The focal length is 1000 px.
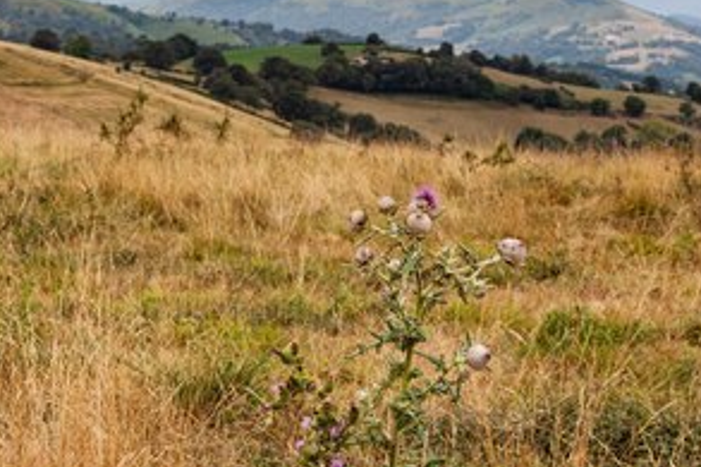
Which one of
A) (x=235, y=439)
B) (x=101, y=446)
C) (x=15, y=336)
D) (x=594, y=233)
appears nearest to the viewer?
(x=101, y=446)

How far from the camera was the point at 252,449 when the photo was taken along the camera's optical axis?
4039 mm

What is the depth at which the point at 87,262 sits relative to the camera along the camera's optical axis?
273 inches

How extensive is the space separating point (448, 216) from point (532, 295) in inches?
103

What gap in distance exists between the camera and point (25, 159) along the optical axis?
11.0m

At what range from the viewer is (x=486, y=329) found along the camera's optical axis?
6.07 metres

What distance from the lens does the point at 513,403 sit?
4.61 meters

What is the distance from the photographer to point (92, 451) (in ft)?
11.1

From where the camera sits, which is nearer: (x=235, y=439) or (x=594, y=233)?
(x=235, y=439)

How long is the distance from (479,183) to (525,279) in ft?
10.9

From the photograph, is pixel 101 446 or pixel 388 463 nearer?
pixel 388 463

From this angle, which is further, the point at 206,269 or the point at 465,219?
the point at 465,219

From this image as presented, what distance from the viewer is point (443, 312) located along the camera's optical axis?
644 centimetres

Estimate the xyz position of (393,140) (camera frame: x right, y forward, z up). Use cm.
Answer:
(68, 1577, 147)

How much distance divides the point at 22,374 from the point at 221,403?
88 centimetres

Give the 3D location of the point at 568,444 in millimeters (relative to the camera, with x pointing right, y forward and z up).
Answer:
(893, 4073, -864)

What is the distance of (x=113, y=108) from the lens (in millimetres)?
50113

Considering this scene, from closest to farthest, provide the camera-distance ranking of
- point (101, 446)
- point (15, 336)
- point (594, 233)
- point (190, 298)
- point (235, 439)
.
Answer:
point (101, 446)
point (235, 439)
point (15, 336)
point (190, 298)
point (594, 233)

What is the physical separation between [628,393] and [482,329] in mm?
1400

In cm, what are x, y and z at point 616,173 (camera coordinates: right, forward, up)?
(297, 1110, 67)

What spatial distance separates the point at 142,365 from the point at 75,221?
4277mm

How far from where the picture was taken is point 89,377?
4.33 m

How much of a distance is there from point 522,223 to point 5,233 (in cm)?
458
